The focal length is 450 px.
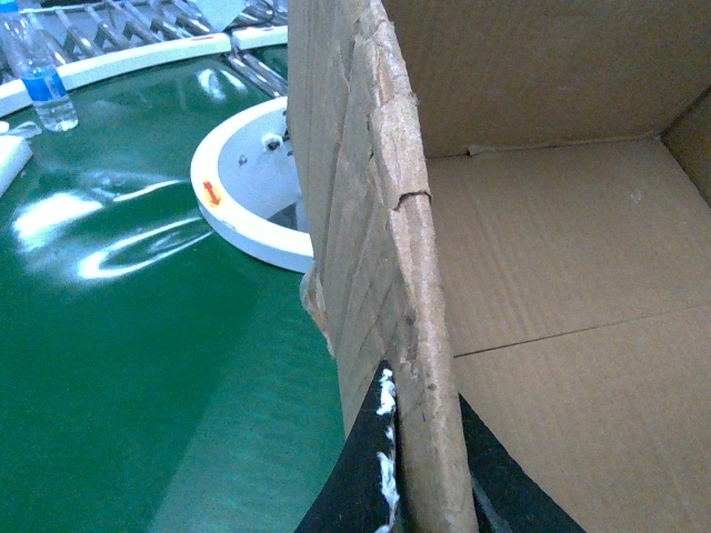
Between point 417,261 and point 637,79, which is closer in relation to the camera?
point 417,261

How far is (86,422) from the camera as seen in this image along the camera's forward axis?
42.3 centimetres

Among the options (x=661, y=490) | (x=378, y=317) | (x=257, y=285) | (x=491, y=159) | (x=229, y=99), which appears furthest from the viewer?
(x=229, y=99)

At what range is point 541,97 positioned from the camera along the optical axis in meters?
0.297

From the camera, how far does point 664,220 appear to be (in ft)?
1.094

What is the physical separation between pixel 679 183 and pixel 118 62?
1.187 meters

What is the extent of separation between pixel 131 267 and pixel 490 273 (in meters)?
0.486

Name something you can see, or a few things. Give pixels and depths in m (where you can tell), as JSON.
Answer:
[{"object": "green belt", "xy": [133, 366], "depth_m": 0.470}, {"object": "box", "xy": [367, 222], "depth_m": 0.096}, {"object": "water bottle", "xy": [43, 82]}]

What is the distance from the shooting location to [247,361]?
1.552ft

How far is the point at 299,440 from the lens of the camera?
0.408 metres

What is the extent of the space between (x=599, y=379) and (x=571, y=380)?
0.057ft

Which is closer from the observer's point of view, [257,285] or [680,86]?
[680,86]

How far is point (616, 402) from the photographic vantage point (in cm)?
25.9

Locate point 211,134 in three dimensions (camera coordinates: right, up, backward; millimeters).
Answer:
(-267, 244, -770)

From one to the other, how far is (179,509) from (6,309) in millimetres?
352

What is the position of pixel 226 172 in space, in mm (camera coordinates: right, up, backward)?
(-233, 172, -741)

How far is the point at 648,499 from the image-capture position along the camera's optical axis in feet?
0.767

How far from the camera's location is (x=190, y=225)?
0.647 meters
